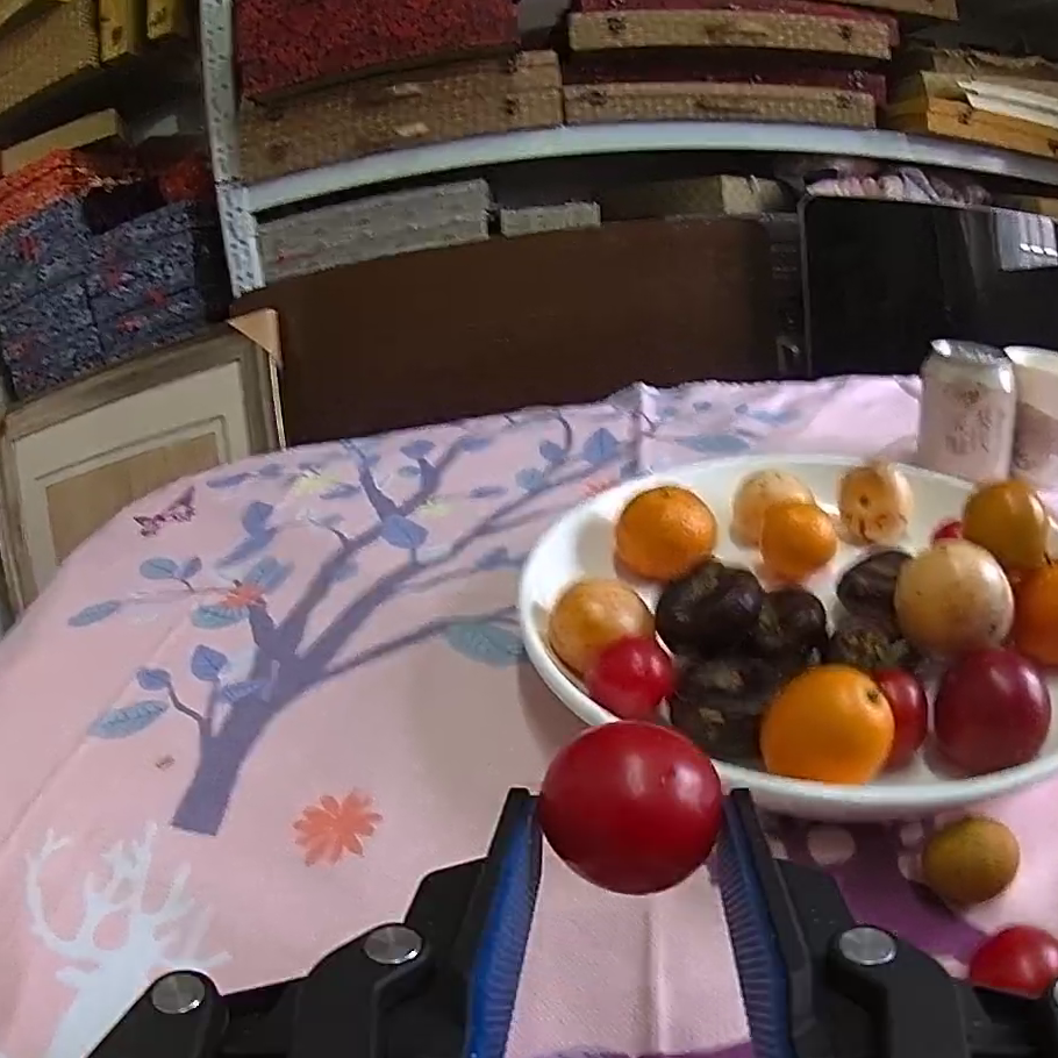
Pushing the small brownish-yellow fruit at (970, 858) rightward: does that bring it nearer the image centre?
no
Does the small brownish-yellow fruit at (970, 858) sit sideways between the red tomato at (627, 795) and the image's right edge?
yes
